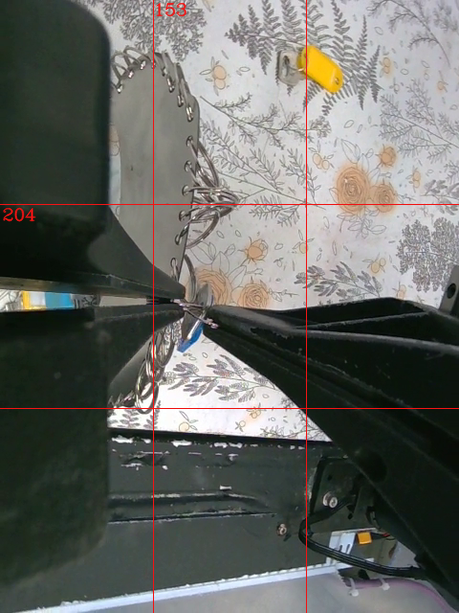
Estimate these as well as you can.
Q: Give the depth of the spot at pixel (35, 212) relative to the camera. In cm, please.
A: Approximately 3.2 cm
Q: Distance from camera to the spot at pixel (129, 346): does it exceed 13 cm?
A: Nope
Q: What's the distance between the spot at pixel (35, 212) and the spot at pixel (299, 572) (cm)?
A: Approximately 42.0 cm
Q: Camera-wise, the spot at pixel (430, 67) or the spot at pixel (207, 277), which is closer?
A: The spot at pixel (207, 277)
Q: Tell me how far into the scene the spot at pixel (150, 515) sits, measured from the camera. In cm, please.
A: Approximately 27.9 cm
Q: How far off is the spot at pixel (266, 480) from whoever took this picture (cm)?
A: Approximately 32.4 cm
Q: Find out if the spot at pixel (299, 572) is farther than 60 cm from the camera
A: Nope
